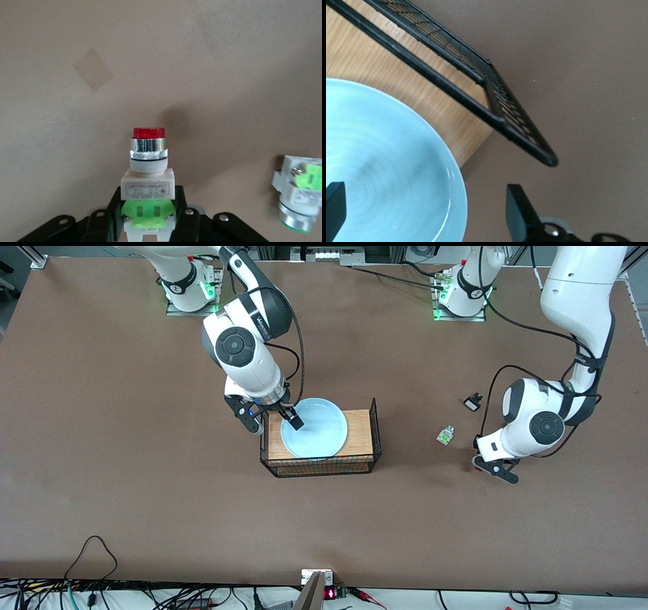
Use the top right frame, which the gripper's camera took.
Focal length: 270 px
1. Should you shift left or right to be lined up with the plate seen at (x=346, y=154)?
left
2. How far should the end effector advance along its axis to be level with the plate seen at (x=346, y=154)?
~35 mm
